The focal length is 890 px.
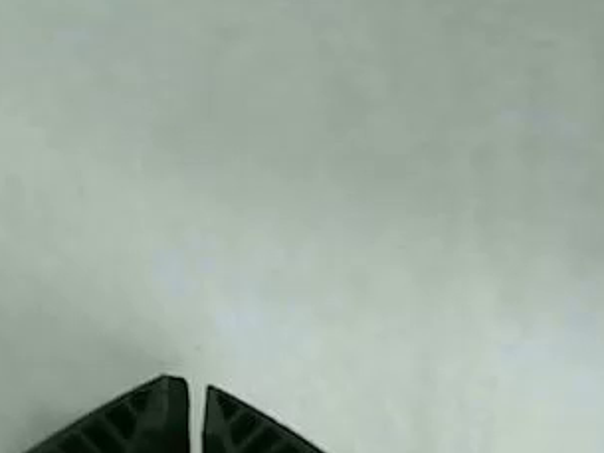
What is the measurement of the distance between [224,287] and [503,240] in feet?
0.143

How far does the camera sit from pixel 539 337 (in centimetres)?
14.0

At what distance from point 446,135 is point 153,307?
52mm

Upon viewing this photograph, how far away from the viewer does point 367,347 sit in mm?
135

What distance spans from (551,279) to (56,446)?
0.258ft

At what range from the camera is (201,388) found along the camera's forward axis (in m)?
0.129

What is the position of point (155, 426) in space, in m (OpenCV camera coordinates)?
(-0.019, 0.025, 0.111)

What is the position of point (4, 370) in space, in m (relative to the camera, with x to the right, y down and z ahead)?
(-0.043, 0.021, 0.124)

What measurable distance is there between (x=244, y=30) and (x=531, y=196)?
1.99 inches

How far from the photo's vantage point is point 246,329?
0.431 ft

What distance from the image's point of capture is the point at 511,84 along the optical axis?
14.2 cm

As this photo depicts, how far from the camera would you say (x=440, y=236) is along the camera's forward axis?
138mm

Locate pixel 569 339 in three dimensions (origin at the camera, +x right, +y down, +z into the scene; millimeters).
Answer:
(41, 18, 141)

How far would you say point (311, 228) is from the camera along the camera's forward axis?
13.4cm

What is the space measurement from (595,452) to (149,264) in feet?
0.244

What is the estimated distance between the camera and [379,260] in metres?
0.136

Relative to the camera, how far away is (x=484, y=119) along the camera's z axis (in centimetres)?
14.0
